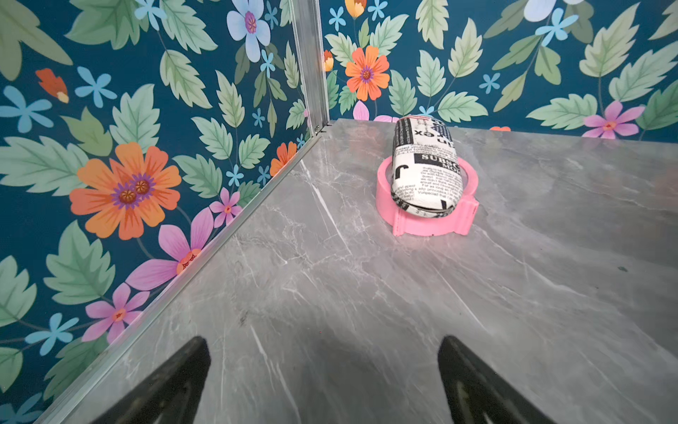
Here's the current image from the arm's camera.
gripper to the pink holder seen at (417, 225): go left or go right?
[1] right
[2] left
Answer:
[1] right
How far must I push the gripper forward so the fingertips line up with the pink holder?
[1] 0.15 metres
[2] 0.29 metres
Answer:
[1] 0.15 metres
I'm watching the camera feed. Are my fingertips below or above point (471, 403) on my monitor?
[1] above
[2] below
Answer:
[1] above
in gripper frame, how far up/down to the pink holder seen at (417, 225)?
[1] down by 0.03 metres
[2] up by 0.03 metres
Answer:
[1] down by 0.03 metres
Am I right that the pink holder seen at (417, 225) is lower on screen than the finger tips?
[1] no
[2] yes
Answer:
[1] no
